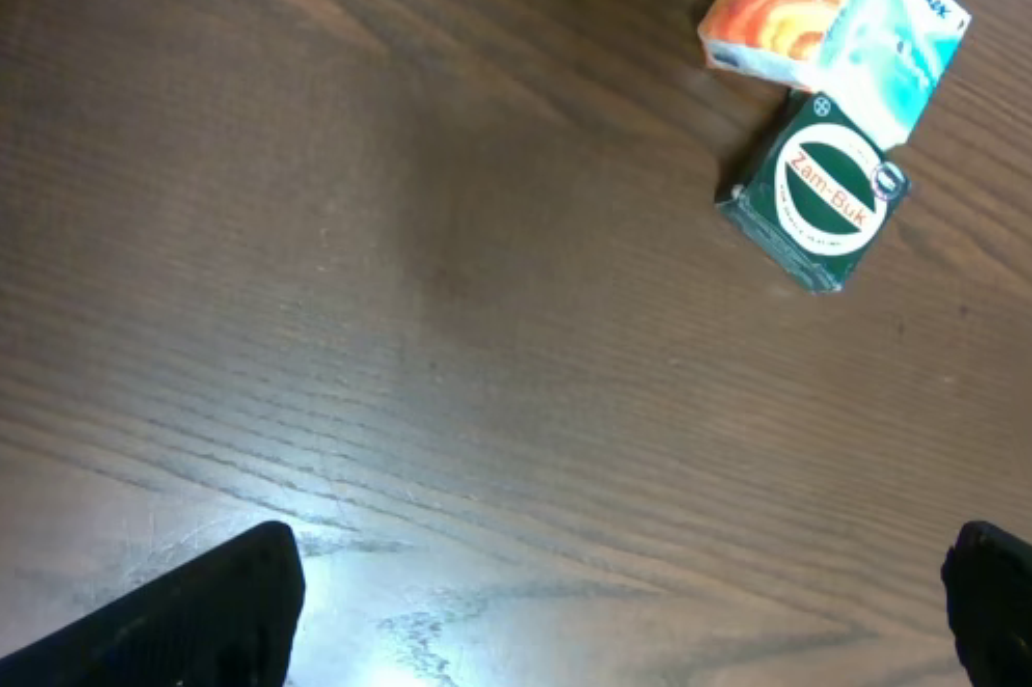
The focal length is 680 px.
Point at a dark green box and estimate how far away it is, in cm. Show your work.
Position in the image: (812, 200)
Edge pixels: (771, 254), (867, 137)
Size in pixels = √((867 − 771)² + (254 − 137)²) = 151 px
Physical size ≈ 6.6 cm
Depth = focal length × physical size ÷ size in pixels = 680 × 6.6 ÷ 151 = 29.7 cm
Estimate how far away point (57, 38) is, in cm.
23.2
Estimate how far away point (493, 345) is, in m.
0.273
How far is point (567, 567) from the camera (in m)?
0.283
